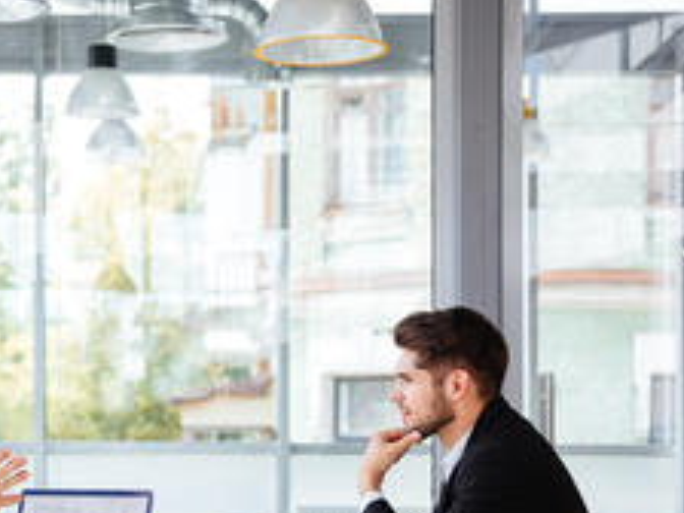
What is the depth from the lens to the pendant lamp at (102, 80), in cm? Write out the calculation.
Edges: (102, 42), (102, 120)
Physical span across the view ≈ 25.7 cm
Span in pixels = 120 - 42 = 78 px
Focal length ≈ 1720 px
Distance = focal length × physical span / span in pixels = 1720 × 25.7 / 78 = 566.7 cm
